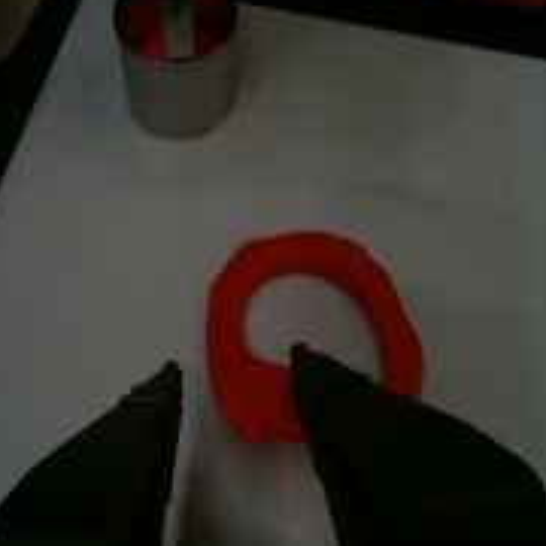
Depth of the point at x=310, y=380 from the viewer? 12.8 centimeters
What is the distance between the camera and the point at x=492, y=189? 23.5 centimeters
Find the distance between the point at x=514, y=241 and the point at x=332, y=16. 14.0 centimeters
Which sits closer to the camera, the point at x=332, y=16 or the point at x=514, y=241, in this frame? The point at x=514, y=241
